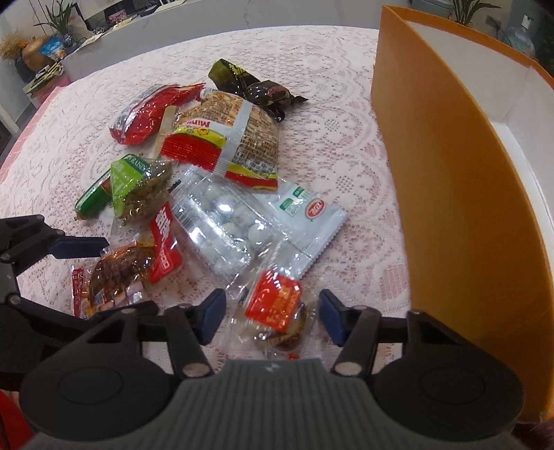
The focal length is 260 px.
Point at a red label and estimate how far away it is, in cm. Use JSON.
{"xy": [276, 296], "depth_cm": 12.1}
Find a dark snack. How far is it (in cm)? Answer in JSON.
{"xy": [231, 78], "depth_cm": 22.1}
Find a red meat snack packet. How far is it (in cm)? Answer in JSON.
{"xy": [139, 120], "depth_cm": 24.3}
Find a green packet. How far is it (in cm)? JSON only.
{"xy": [97, 197], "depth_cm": 20.8}
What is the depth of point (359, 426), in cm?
3.6
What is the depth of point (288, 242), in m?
0.177
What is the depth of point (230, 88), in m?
0.225
